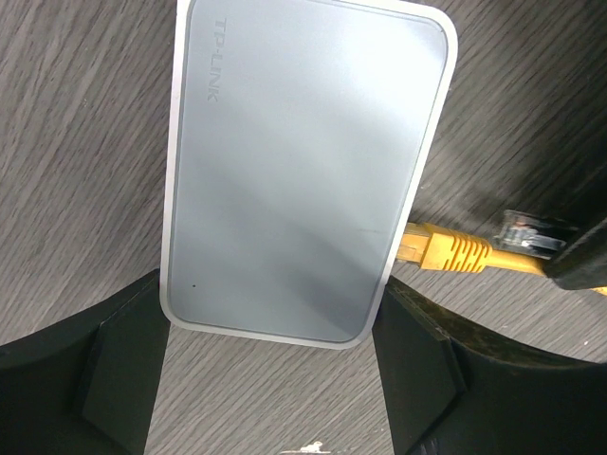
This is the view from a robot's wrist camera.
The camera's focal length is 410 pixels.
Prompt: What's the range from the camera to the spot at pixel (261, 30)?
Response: 4in

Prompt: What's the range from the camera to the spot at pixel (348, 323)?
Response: 5in

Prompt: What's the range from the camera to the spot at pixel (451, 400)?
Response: 3in

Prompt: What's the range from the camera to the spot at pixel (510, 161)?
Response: 6in

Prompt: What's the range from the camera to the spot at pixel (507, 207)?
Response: 6in

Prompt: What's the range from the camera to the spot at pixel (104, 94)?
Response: 5in

